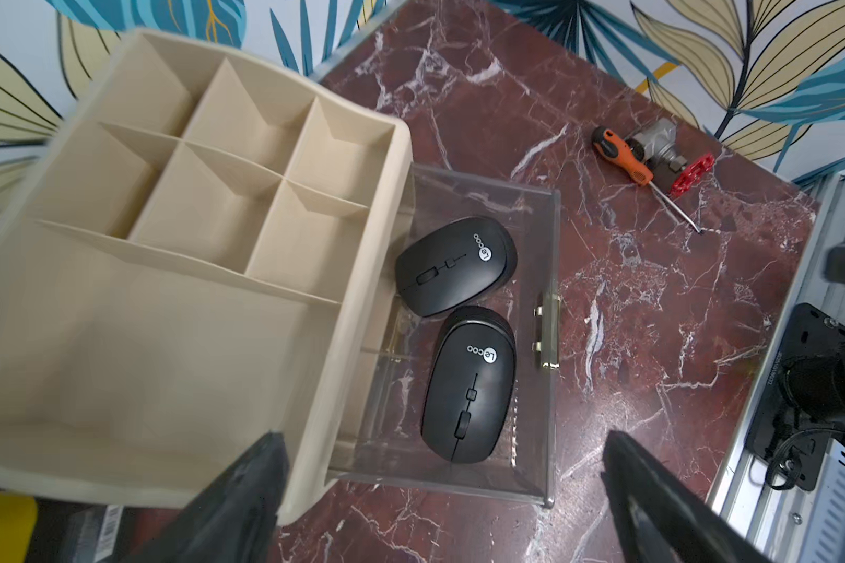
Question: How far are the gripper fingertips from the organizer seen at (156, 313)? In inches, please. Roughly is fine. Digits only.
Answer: 7

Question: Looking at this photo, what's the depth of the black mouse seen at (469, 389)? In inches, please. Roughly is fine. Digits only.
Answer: 9

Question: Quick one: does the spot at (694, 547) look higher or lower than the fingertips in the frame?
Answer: lower

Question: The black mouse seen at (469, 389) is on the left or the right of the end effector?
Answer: right

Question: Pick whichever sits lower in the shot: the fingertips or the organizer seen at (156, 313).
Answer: the fingertips

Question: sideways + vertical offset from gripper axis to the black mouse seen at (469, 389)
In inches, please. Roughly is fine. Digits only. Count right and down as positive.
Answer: 1, 4

